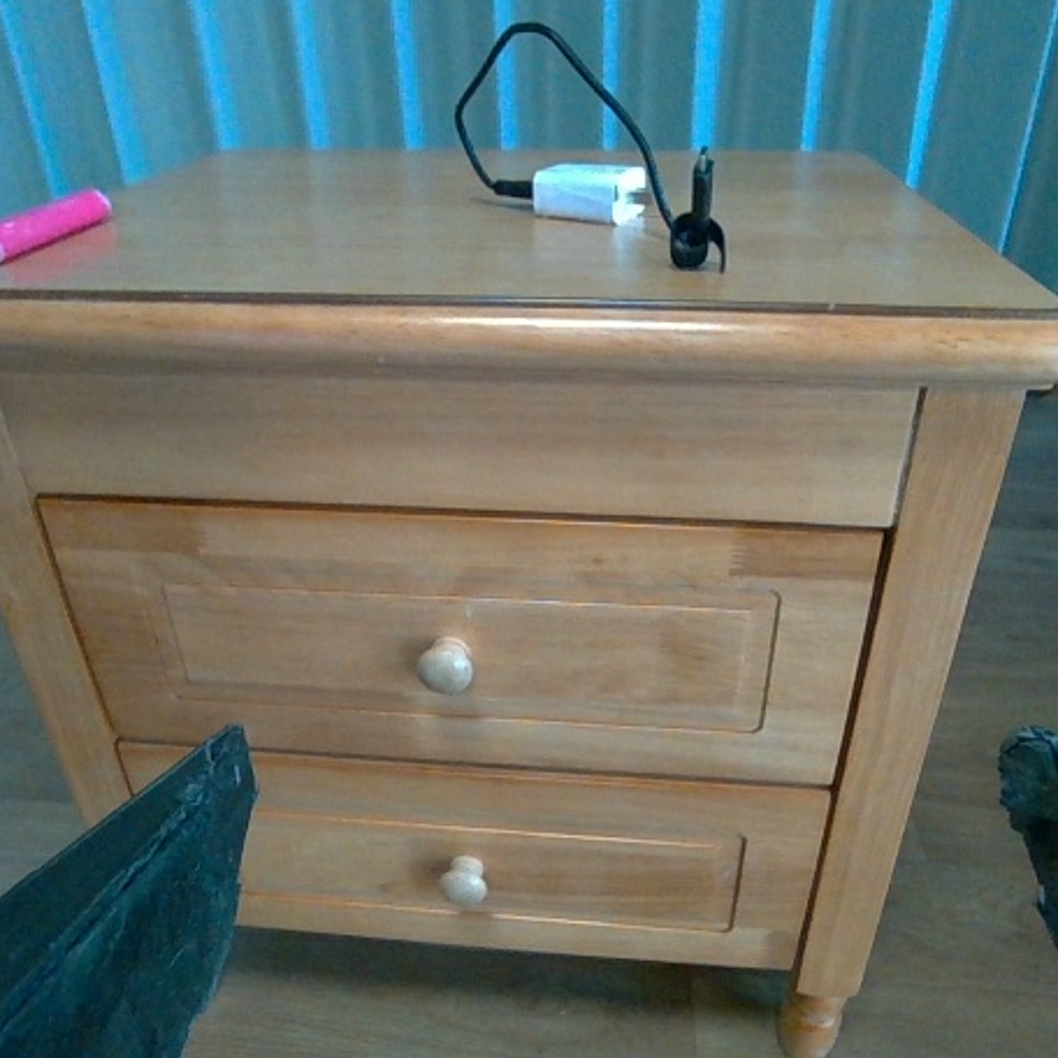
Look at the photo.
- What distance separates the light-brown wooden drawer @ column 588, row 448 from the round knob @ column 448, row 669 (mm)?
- Around 122 mm
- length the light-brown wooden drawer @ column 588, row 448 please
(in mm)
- Around 374 mm
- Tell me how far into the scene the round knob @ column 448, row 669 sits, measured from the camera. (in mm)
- Around 418 mm
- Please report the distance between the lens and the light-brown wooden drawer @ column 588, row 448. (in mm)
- Around 370 mm
